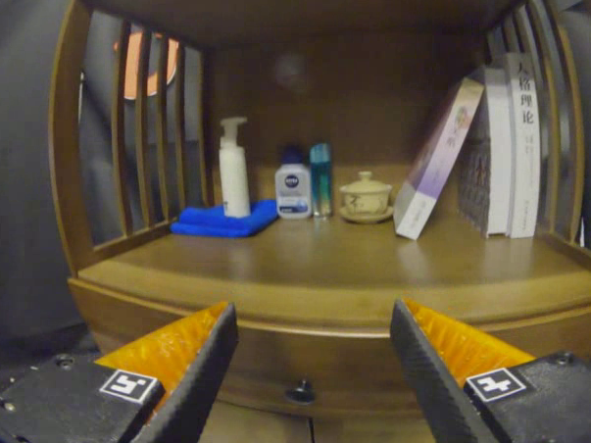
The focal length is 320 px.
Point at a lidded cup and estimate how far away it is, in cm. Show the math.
Position in the image: (365, 198)
Edge pixels: (340, 197), (391, 197)
Span in the image = 391 - 340 = 51 px
Actual span ≈ 7.7 cm
Distance = focal length × actual span / span in the image = 320 × 7.7 / 51 = 48.3 cm
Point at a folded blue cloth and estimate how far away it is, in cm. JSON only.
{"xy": [221, 221], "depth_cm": 44.7}
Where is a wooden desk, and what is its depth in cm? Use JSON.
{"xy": [326, 279], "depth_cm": 28.7}
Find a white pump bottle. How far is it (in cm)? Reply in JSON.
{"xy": [234, 169], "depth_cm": 50.4}
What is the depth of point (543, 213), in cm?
32.9
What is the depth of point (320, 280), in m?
0.285
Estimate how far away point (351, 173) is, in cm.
54.6
